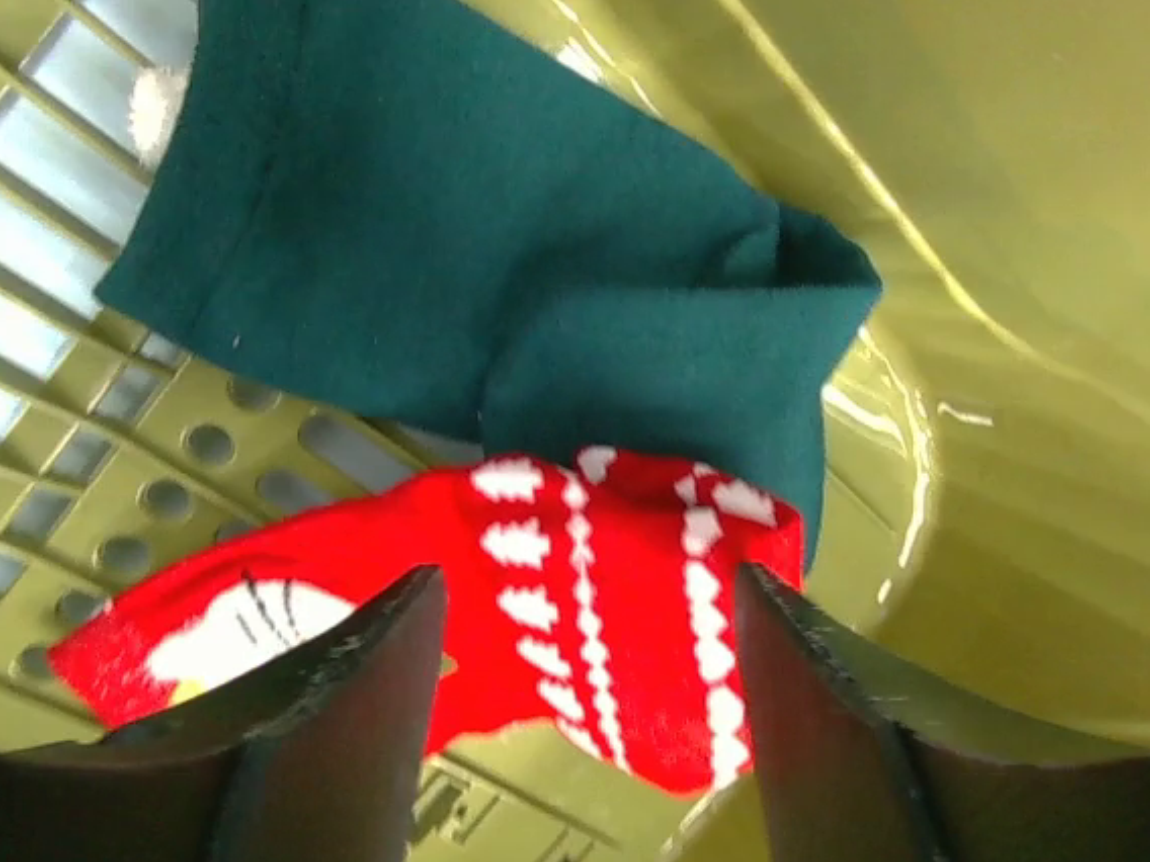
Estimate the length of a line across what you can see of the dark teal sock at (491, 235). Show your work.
True span ≈ 13.6 cm
Edge pixels: (179, 131), (843, 352)
Apparent span = √((843 - 179)² + (352 - 131)²) = 700 px
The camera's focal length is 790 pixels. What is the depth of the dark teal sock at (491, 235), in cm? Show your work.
Depth = focal length × true span / apparent span = 790 × 13.6 / 700 = 15.3 cm
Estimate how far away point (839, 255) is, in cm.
17.3
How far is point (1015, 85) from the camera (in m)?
0.112
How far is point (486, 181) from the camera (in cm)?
16.0
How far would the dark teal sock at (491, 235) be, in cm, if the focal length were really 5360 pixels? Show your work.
Depth = focal length × true span / apparent span = 5360 × 13.6 / 700 = 104.1 cm
